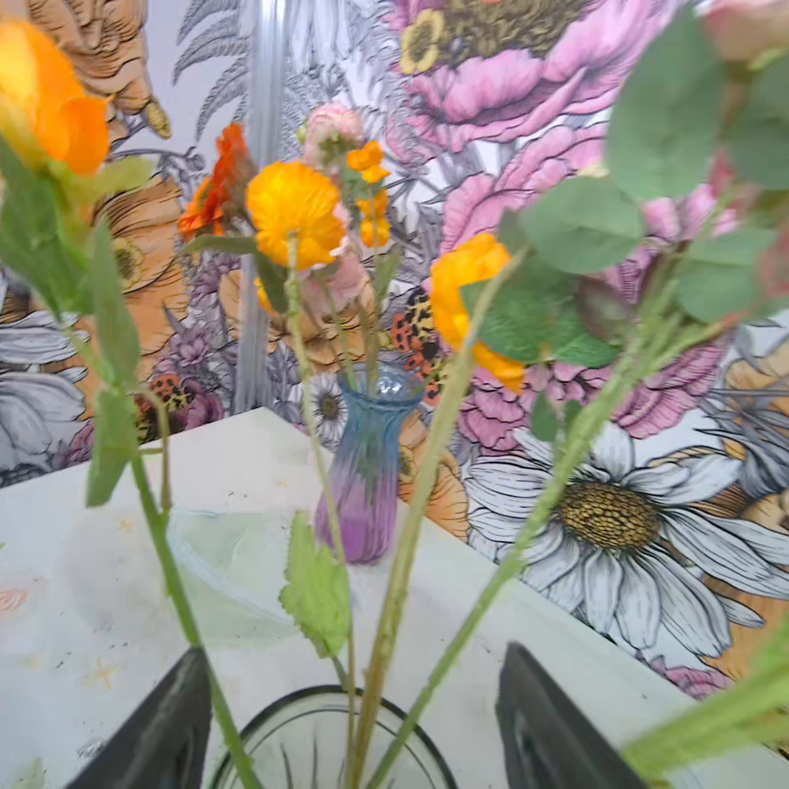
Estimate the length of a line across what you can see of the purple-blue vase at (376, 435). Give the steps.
Actual size ≈ 23.3 cm
Endpoints: (364, 563), (383, 364)
Size in pixels = √((383 - 364)² + (563 - 364)²) = 200 px
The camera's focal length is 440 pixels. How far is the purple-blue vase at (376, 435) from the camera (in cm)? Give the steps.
Distance = focal length × actual size / size in pixels = 440 × 23.3 / 200 = 51.3 cm
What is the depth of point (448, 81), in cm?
52.2
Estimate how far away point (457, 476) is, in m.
0.64
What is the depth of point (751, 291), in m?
0.15
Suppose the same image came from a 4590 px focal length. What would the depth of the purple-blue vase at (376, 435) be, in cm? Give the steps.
Distance = focal length × actual size / size in pixels = 4590 × 23.3 / 200 = 534.7 cm
